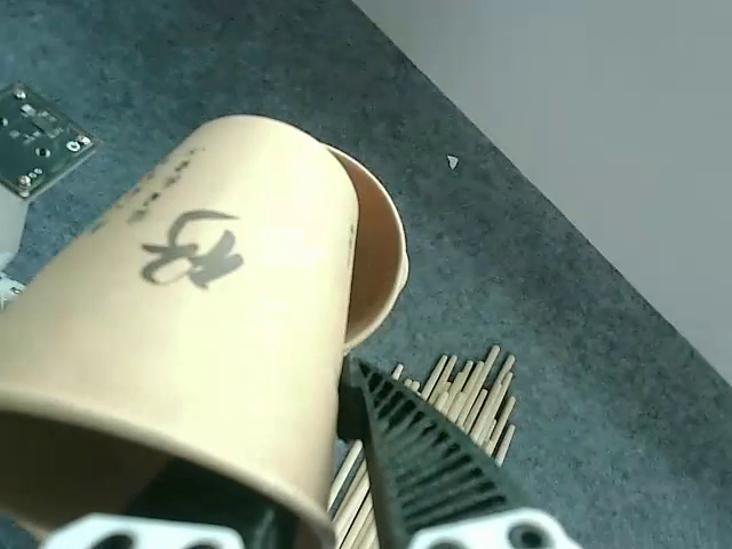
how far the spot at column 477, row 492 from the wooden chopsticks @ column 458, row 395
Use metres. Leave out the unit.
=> 0.30
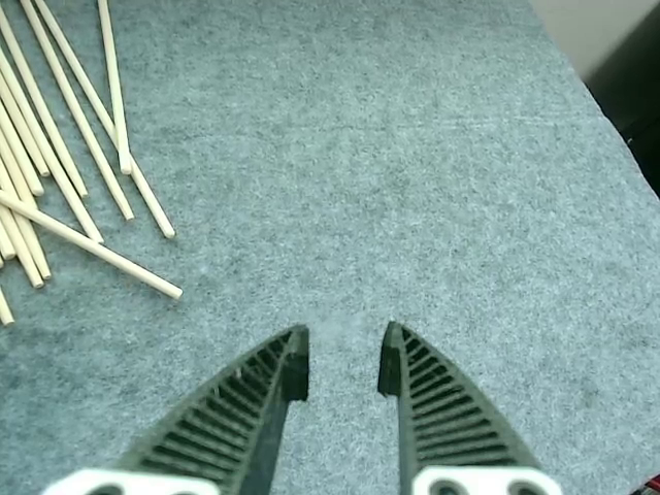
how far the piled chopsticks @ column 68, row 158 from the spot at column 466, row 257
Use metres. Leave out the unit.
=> 0.26
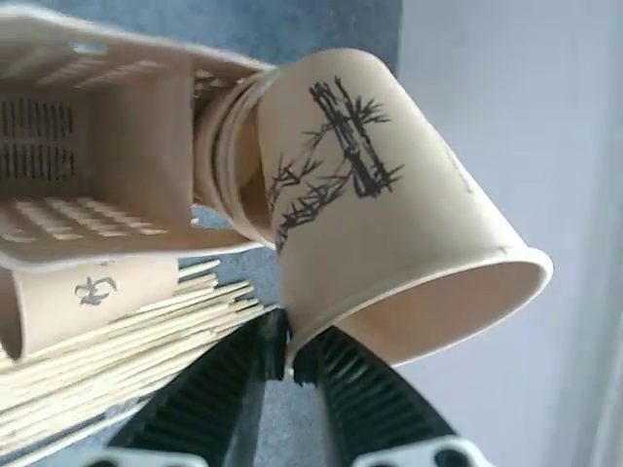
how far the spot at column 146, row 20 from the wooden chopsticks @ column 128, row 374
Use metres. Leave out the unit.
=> 0.26
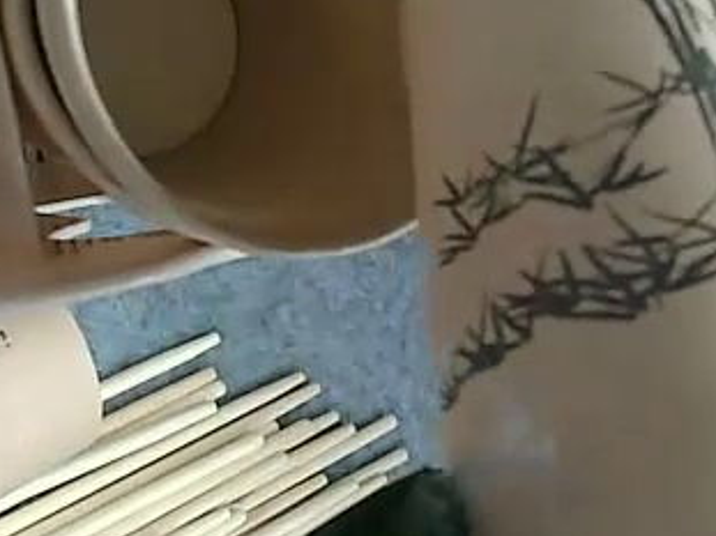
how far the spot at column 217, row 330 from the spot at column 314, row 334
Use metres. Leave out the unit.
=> 0.04
